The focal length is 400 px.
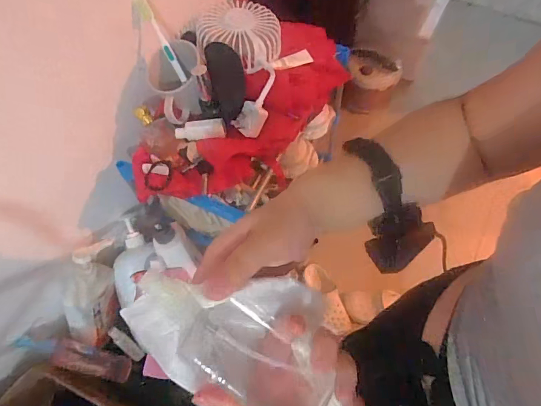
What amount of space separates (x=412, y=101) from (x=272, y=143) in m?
1.53

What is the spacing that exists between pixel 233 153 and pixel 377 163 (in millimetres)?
332

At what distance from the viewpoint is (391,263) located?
1.170 feet

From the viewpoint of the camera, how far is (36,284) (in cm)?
66.1

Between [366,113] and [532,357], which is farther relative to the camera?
[366,113]

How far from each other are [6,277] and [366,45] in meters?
1.61

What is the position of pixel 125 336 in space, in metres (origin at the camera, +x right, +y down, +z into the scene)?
(-0.270, 0.248, 0.756)

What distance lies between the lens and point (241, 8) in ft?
2.23

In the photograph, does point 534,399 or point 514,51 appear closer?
point 534,399

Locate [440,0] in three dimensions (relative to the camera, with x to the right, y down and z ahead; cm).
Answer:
(70.6, -84.1, 164.7)

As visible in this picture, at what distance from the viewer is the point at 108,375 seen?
2.355 feet

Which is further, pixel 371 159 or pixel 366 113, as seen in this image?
pixel 366 113

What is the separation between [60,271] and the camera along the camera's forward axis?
0.70 meters

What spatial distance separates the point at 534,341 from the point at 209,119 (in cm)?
50.8

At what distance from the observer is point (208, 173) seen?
63.2 cm

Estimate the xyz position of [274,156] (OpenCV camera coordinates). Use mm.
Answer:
(7, -74, 630)

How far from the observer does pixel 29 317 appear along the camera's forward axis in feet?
2.25

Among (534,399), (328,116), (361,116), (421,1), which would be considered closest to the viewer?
(534,399)

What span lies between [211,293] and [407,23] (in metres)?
1.78

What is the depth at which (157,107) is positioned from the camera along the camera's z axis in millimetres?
686

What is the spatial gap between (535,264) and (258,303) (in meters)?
0.17

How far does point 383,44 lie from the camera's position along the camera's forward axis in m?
1.75

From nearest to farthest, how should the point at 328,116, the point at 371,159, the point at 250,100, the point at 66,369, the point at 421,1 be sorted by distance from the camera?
the point at 371,159
the point at 250,100
the point at 66,369
the point at 328,116
the point at 421,1
